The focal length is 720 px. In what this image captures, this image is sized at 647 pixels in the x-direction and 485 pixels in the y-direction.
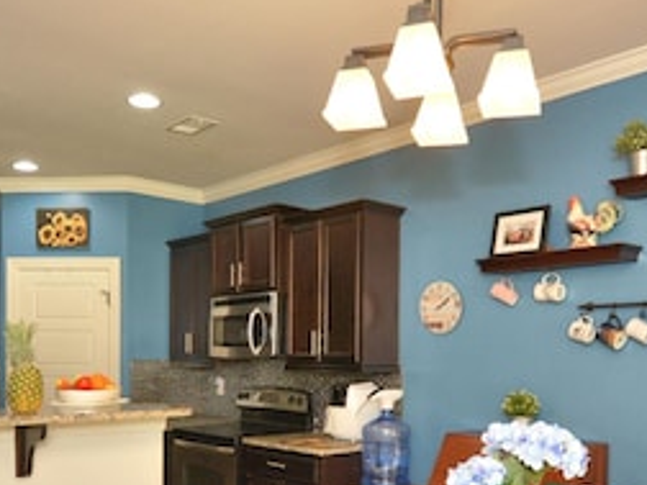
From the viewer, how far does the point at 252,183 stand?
5.28 m

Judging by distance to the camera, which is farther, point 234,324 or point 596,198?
point 234,324

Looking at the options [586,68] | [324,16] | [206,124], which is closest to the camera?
[324,16]

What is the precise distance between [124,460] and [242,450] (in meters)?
1.37

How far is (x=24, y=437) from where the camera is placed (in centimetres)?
253

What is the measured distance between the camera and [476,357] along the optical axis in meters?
3.65

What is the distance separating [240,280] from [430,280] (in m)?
1.36

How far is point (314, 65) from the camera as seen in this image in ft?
10.9

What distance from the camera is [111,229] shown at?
527 centimetres

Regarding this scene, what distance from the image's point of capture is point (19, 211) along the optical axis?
525cm

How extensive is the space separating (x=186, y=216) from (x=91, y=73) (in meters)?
2.37

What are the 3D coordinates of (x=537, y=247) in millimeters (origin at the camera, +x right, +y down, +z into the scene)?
(992, 47, 3441)

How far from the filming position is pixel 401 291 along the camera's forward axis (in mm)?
4111

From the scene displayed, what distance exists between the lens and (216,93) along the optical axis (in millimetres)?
3655

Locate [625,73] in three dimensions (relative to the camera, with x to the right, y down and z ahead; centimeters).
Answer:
(128, -69, 331)

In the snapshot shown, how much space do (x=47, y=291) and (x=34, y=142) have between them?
1245 millimetres

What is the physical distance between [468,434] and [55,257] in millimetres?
3321

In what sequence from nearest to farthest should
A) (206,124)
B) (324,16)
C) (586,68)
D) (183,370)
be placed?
1. (324,16)
2. (586,68)
3. (206,124)
4. (183,370)

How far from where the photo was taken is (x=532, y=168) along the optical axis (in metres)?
3.58

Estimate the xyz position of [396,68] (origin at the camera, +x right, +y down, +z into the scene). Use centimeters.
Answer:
(15, -37, 167)

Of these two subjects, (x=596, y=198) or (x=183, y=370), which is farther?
(x=183, y=370)

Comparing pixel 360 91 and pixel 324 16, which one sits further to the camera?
pixel 324 16

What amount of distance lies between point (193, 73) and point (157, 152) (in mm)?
1375
